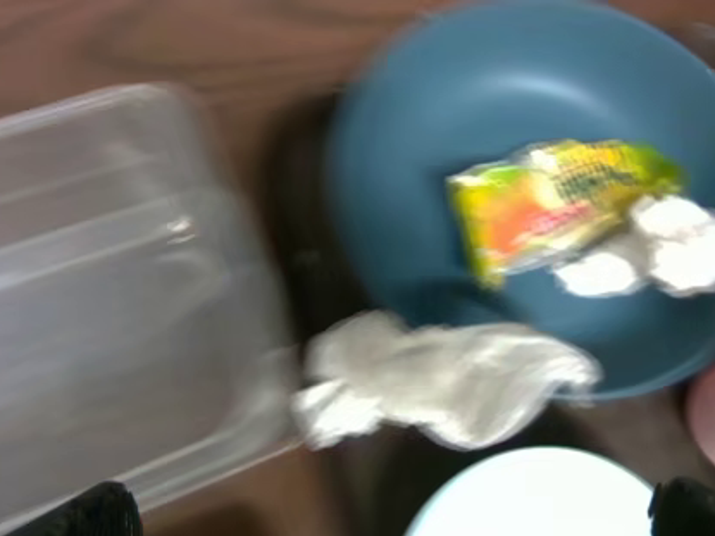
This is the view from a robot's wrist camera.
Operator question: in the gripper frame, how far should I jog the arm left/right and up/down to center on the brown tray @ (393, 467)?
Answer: To line the gripper up with the brown tray @ (393, 467) in its own frame, it should move 0.1 centimetres right and 10.8 centimetres down.
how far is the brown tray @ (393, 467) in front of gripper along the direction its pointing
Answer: 13.1 centimetres or so.
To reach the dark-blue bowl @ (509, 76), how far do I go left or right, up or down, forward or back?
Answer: 6.3 centimetres right, 5.3 centimetres up and 25.7 centimetres forward to get there.
